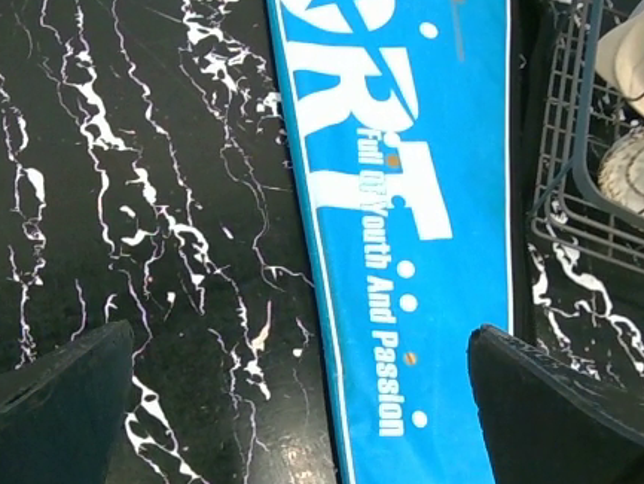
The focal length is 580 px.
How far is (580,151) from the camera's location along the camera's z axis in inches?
13.54

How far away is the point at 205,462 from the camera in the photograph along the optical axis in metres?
0.34

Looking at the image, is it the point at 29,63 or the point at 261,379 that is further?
the point at 29,63

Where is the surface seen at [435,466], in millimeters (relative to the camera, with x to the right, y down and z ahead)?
(69, 138, 353)

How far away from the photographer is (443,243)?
0.42 meters

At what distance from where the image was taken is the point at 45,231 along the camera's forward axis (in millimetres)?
376

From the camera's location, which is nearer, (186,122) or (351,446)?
(351,446)

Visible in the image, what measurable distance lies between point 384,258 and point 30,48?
11.91 inches

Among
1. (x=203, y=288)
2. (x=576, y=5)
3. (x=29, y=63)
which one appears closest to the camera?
(x=203, y=288)

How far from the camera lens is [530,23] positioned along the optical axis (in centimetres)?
53.7

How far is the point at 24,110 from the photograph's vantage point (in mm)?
406

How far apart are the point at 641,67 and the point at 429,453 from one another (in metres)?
0.35

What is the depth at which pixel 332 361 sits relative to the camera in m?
0.37

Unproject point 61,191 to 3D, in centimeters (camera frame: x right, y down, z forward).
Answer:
(-17.7, -3.4, 38.9)

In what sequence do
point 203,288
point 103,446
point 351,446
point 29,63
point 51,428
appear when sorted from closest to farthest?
point 51,428, point 103,446, point 351,446, point 203,288, point 29,63

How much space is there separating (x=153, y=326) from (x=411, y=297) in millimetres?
172

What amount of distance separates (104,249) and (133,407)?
105mm

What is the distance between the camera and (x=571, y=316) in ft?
1.42

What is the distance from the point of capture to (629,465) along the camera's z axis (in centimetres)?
7.6

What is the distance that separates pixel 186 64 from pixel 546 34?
1.055 ft

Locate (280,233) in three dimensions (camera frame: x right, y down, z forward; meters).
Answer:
(-0.030, -0.006, 0.410)

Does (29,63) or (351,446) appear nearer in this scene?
(351,446)

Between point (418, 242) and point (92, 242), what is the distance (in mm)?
223
